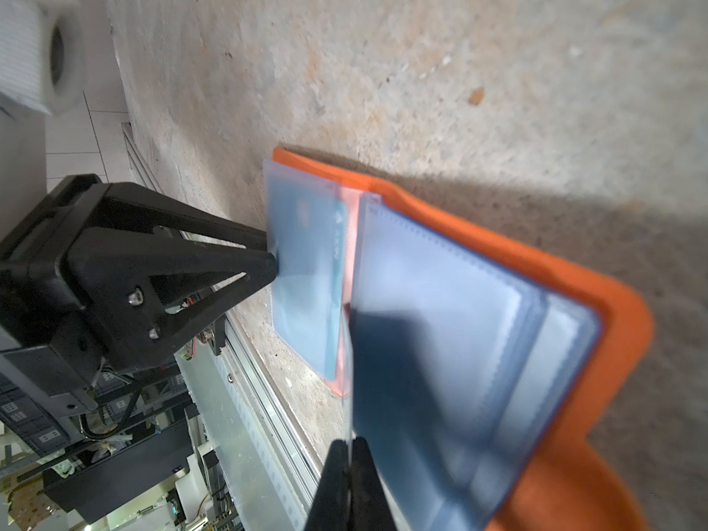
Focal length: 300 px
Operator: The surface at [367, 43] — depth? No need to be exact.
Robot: 0.09 m
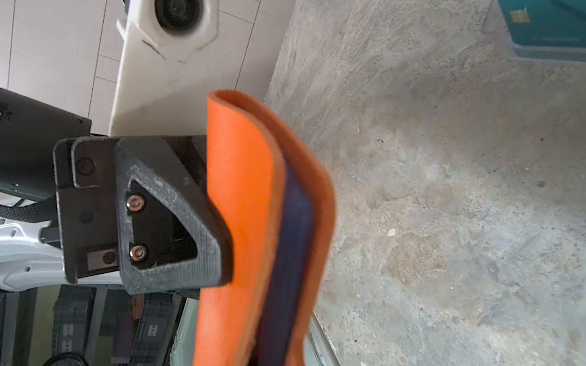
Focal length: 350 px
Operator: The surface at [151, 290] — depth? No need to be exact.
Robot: 0.14 m
